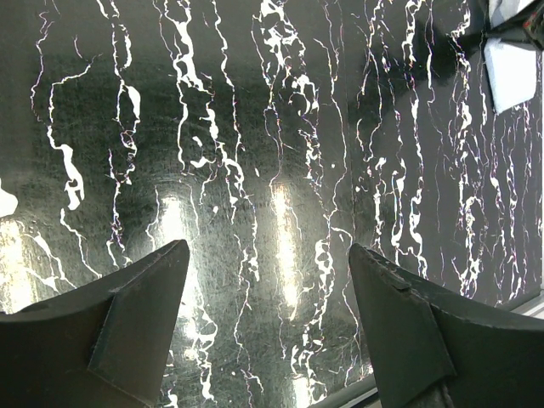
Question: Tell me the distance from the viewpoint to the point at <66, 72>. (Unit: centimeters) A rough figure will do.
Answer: 26

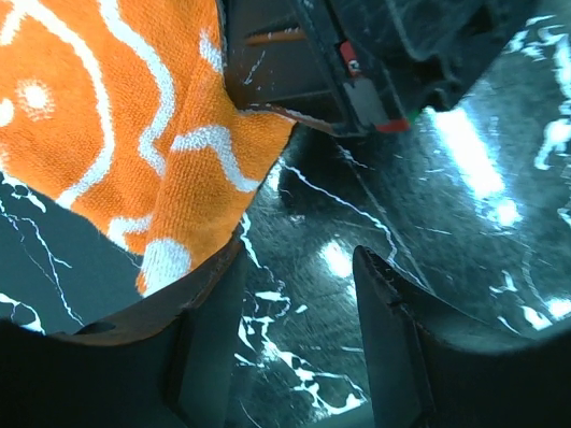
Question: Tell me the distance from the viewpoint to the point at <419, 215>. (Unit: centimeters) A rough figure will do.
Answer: 18

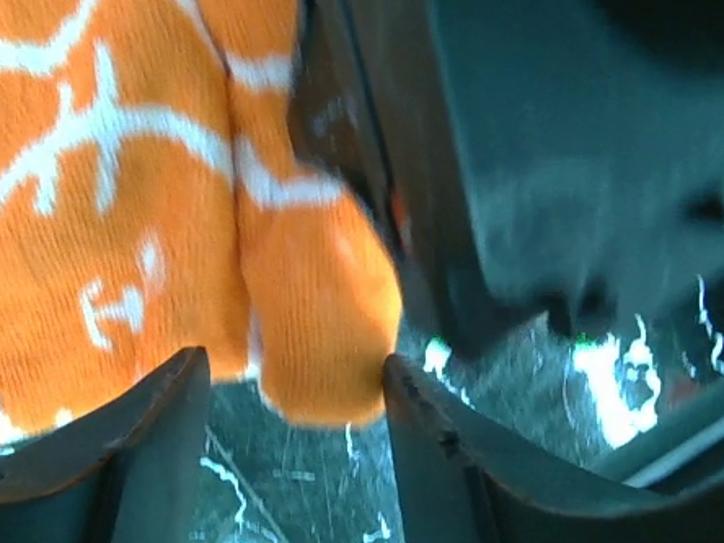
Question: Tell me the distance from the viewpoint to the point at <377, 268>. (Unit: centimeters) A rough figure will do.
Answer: 14

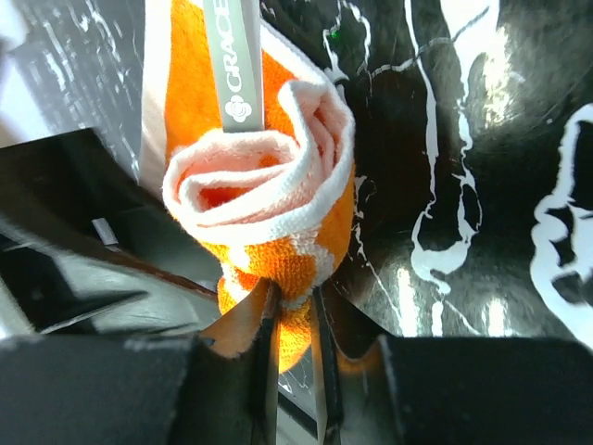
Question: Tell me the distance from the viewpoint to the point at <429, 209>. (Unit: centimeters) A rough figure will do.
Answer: 12

